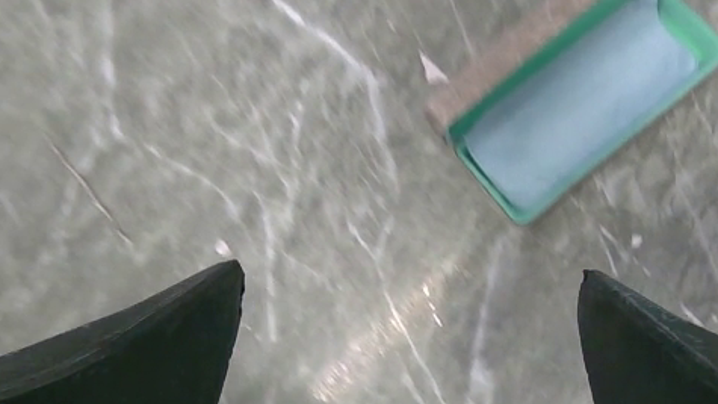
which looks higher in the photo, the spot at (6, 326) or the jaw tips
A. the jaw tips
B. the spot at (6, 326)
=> A.
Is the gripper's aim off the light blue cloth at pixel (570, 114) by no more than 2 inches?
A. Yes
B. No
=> B.
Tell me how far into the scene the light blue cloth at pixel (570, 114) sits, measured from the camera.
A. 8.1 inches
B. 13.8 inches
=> B.
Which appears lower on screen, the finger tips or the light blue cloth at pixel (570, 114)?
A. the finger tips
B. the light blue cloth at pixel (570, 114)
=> A.
